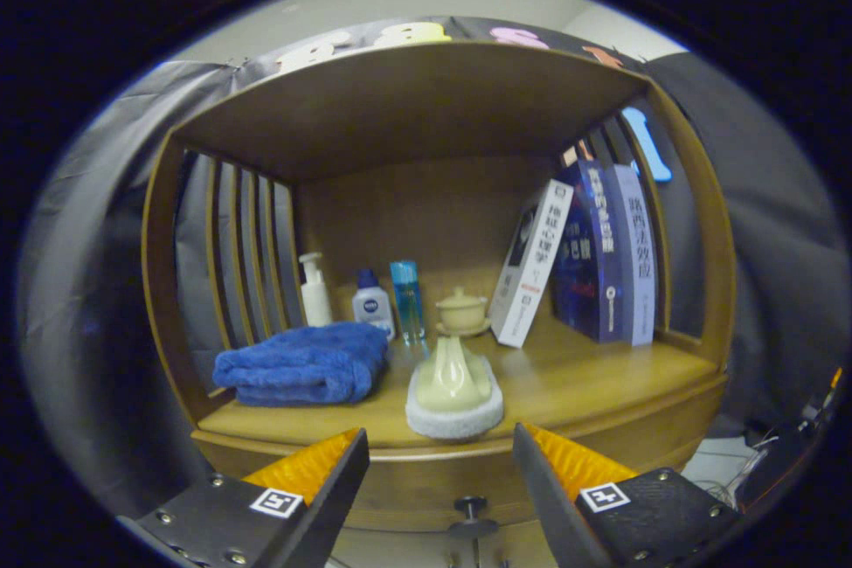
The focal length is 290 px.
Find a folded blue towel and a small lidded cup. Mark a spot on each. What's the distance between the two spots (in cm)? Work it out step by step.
Folded blue towel: pixel (305, 363), depth ≈ 23.8 cm
Small lidded cup: pixel (460, 314), depth ≈ 40.8 cm
Gap across the image ≈ 16.1 cm
Depth gap = 40.8 - 23.8 = 17.0 cm
Distance = sqrt(gap across the image^2 + depth gap^2) = sqrt(16.1^2 + 17.0^2) = 23.4 cm
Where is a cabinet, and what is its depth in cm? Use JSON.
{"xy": [437, 487], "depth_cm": 17.8}
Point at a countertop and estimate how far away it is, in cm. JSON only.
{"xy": [602, 380], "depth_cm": 23.1}
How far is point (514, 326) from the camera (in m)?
0.353
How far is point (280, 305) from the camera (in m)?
0.412
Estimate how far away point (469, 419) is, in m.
0.181
